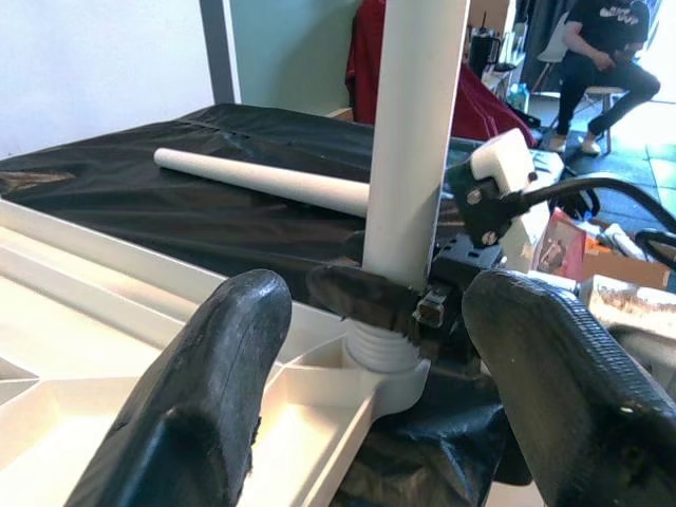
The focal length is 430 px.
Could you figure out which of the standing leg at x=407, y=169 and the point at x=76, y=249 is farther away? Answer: point at x=76, y=249
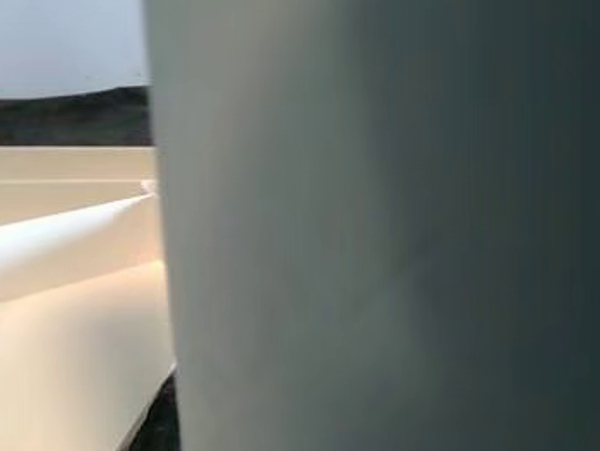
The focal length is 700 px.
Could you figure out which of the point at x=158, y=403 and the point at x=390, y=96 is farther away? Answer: point at x=158, y=403
